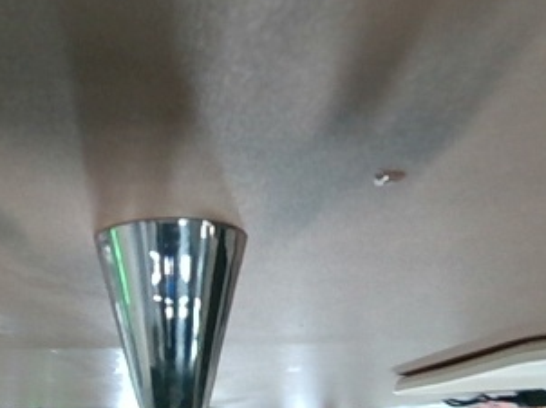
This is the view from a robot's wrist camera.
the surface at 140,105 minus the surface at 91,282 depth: -119 mm.
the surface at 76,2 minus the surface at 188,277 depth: -87 mm.
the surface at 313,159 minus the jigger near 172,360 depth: -32 mm.
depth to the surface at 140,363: 176 mm.
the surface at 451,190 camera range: 164 mm.
